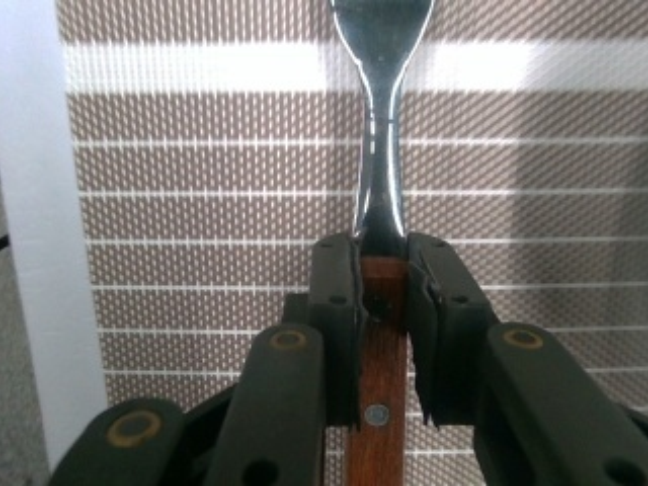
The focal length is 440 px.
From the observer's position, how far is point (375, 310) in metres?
0.089

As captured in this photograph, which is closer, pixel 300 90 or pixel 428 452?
pixel 300 90

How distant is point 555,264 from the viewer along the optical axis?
0.380ft

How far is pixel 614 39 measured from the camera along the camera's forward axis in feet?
0.334

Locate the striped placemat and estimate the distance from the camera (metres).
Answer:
(215,203), 0.116 metres

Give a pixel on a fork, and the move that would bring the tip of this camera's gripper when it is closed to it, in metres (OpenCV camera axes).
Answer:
(381, 152), offset (-0.001, -0.025, -0.022)

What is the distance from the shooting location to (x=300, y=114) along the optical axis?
0.109 meters

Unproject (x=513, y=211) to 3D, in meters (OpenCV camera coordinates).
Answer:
(0.049, -0.008, 0.113)

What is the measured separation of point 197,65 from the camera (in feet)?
0.351

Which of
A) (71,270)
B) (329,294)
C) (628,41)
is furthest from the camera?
(71,270)

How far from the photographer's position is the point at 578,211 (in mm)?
112

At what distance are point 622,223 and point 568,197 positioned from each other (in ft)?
0.055

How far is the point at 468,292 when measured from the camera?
2.96 inches

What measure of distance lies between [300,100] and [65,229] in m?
0.071

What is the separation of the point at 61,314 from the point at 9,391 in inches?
36.21

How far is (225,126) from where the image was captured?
110mm

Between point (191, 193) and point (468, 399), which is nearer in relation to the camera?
point (468, 399)

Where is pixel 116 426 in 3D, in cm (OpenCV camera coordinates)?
(-2.6, 2.3, 5.6)

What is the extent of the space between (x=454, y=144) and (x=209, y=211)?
0.065 meters
